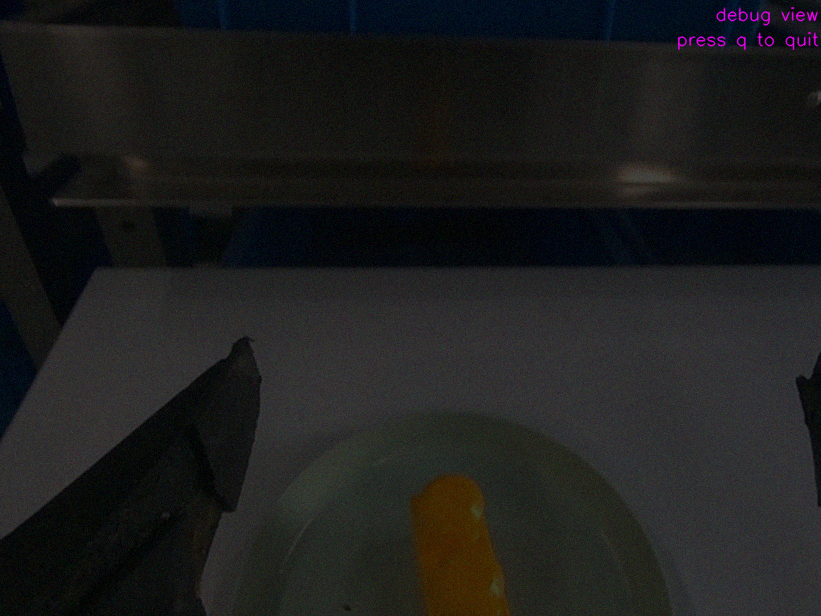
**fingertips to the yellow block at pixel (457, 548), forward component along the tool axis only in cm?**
about 8.4 centimetres

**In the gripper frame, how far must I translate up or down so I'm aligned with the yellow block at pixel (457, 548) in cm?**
down by 16.5 centimetres

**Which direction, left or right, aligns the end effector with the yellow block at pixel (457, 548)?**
left

